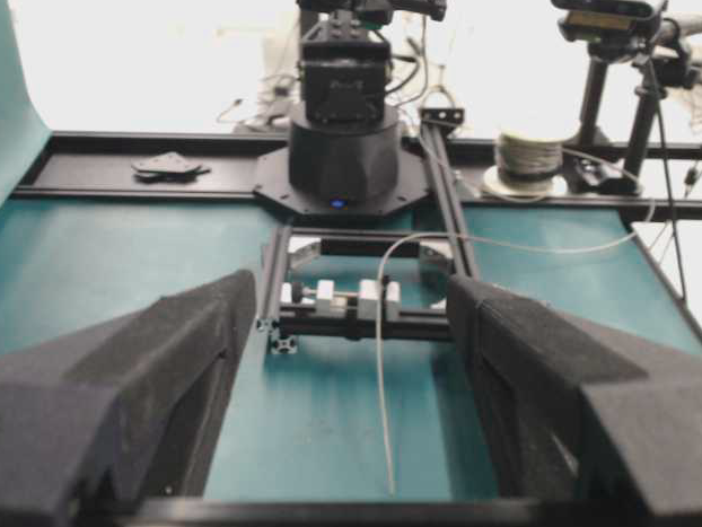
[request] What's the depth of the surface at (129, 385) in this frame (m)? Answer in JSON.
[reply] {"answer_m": 0.09}
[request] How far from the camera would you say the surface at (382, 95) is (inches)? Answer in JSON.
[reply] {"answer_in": 29}
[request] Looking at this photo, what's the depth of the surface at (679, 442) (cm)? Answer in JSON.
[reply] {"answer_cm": 9}
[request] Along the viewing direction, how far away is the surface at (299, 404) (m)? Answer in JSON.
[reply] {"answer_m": 0.54}
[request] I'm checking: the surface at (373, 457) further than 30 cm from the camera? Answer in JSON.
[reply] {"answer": true}
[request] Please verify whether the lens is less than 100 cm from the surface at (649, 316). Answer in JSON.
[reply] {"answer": true}
